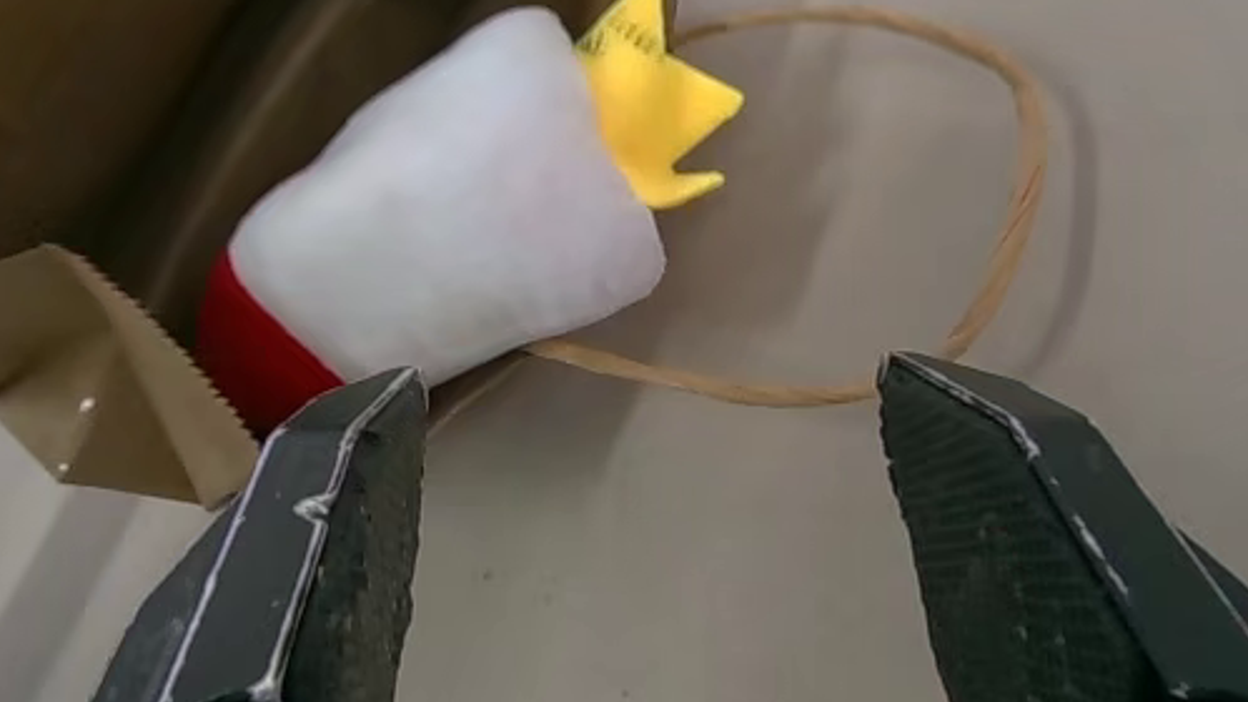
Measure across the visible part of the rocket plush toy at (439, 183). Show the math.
Real span ≈ 6.3 cm
Edge pixels: (380, 96), (543, 336)
Span in pixels = sqrt((543 - 380)^2 + (336 - 96)^2) = 290 px
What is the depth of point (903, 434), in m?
0.097
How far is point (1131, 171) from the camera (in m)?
0.164
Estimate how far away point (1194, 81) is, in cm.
16.5
